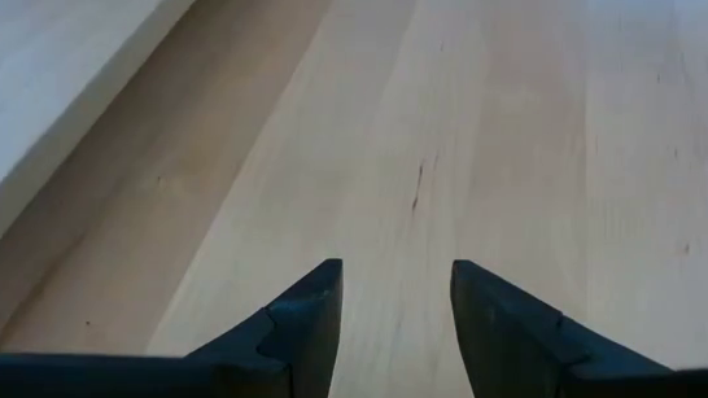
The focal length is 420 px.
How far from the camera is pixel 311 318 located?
0.071 meters

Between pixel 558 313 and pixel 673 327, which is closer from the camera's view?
pixel 558 313

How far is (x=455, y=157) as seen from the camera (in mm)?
180

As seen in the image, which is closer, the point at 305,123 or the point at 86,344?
the point at 86,344

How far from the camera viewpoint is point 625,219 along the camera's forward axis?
0.161 meters

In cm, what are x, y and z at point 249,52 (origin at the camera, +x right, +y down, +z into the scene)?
(-5.4, -7.6, 22.0)

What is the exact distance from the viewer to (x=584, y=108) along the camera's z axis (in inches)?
7.58

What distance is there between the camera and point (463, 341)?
0.096 metres

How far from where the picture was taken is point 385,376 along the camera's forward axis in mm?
133

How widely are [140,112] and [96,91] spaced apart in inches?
2.11

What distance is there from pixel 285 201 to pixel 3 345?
0.108 m

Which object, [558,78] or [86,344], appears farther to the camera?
[558,78]

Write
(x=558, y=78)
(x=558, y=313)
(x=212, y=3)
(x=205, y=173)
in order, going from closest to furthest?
1. (x=558, y=313)
2. (x=205, y=173)
3. (x=558, y=78)
4. (x=212, y=3)

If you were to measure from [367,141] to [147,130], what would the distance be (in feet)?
0.332

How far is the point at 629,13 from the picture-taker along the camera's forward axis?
0.229m

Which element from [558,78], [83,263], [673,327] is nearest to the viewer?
[673,327]

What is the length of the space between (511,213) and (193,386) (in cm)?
15.0

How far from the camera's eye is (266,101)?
20.1 cm

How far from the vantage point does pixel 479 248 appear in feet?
0.513

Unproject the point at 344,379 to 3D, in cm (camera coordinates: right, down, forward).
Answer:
(-0.3, 5.8, 13.3)

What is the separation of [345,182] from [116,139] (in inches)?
4.23

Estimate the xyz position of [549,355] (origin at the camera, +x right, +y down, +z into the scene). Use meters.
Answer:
(0.029, 0.024, 0.062)

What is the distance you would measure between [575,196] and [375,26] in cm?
13.6
